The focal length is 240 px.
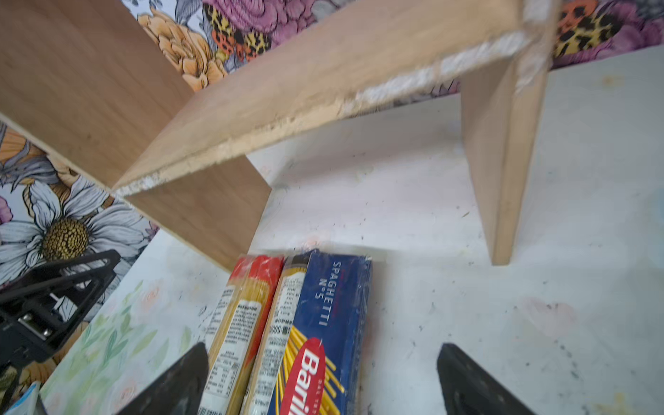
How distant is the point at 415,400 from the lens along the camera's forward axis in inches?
8.37

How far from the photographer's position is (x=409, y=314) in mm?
259

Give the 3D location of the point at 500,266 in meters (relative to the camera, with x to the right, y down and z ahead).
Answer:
(0.174, 0.058, 0.250)

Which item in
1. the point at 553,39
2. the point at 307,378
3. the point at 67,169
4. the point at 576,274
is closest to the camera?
the point at 553,39

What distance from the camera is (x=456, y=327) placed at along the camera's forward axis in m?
0.234

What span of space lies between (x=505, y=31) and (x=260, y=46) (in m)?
0.549

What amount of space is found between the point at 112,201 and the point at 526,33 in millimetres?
846

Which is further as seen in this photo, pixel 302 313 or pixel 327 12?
pixel 327 12

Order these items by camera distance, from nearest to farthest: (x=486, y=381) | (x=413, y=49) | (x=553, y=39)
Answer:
1. (x=486, y=381)
2. (x=553, y=39)
3. (x=413, y=49)

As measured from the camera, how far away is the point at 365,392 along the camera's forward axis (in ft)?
0.758

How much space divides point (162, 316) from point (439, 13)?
22.28 inches

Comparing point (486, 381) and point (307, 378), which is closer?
point (486, 381)

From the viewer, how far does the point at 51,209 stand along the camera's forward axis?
0.526 m

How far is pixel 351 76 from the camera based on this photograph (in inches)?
6.13

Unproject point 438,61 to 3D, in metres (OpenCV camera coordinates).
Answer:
(0.053, -0.068, 0.125)

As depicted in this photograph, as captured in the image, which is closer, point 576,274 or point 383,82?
point 383,82

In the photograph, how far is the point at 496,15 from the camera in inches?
4.84

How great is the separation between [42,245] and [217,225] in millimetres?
487

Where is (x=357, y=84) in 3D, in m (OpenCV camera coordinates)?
(0.015, -0.067, 0.144)

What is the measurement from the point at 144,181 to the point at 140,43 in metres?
0.207

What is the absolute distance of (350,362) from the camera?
0.681 feet

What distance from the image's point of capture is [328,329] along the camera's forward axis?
0.220 metres

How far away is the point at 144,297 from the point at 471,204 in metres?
0.637
